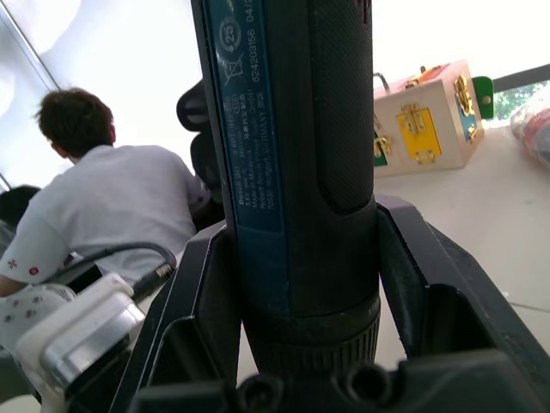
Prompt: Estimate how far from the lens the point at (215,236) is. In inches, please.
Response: About 3 inches.

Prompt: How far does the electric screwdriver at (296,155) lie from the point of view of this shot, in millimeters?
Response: 63 millimeters or so.

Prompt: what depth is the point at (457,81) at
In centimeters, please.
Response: 53 centimeters or so.

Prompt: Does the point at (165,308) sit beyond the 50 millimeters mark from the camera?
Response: yes

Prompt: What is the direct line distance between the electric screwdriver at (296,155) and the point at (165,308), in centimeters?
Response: 4 centimeters

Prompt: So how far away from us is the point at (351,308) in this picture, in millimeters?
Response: 78 millimeters.

